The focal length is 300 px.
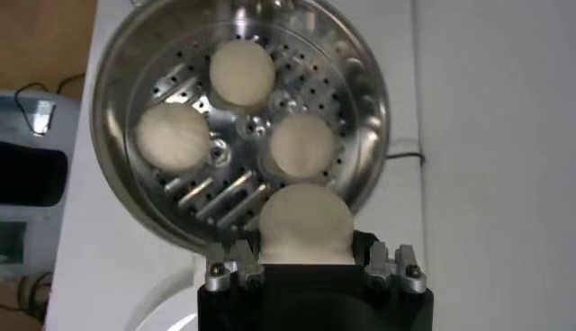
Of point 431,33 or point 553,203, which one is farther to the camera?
point 431,33

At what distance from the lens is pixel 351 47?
327 millimetres

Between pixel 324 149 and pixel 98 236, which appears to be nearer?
pixel 324 149

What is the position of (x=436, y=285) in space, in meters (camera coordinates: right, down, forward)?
(0.252, 0.205, 0.506)

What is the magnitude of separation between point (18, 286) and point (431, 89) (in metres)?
1.396

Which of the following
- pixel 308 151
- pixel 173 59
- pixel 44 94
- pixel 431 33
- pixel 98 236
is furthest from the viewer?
pixel 44 94

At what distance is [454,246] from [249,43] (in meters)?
0.432

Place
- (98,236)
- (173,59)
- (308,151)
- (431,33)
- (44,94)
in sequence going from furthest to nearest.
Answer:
(44,94)
(431,33)
(98,236)
(173,59)
(308,151)

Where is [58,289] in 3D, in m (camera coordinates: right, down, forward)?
(-0.339, 0.178, 0.424)

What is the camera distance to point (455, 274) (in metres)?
0.463

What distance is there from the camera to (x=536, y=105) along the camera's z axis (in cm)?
35.2

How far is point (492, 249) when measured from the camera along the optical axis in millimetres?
398

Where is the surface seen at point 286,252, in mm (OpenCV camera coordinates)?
(-3, 60, 206)

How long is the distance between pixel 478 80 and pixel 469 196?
177 millimetres

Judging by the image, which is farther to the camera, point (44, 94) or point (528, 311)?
point (44, 94)

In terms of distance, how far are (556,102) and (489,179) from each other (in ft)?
0.406

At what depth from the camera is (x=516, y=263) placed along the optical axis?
14.26 inches

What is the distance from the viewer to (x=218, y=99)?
14.15 inches

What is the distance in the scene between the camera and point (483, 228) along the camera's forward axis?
41.5cm

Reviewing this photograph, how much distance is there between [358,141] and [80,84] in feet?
4.261

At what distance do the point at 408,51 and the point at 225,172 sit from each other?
472 mm

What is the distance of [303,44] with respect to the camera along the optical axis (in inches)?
15.28

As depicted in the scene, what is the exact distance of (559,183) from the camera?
0.321 m
